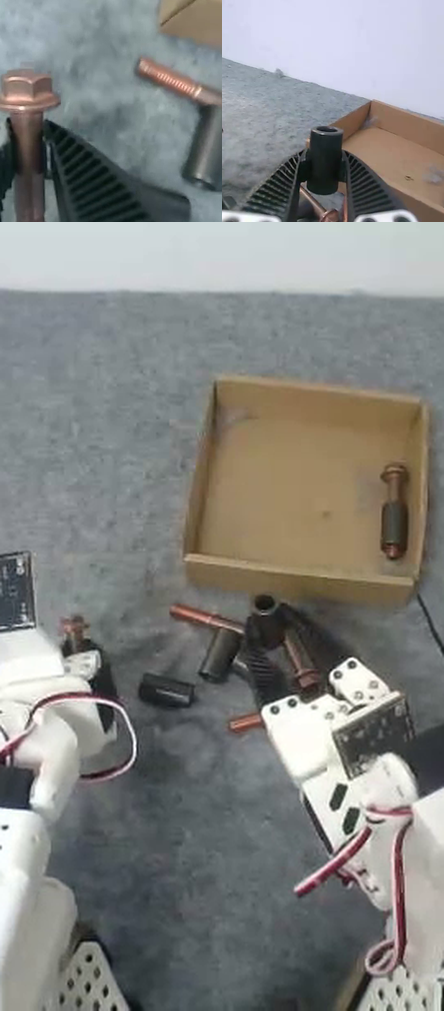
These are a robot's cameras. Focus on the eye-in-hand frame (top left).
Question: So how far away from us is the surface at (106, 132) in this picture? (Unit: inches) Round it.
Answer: Close to 6 inches.

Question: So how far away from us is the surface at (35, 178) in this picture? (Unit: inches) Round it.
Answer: Close to 5 inches.

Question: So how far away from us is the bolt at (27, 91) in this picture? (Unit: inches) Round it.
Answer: Close to 4 inches.

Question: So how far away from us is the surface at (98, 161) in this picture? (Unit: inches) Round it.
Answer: Close to 4 inches.

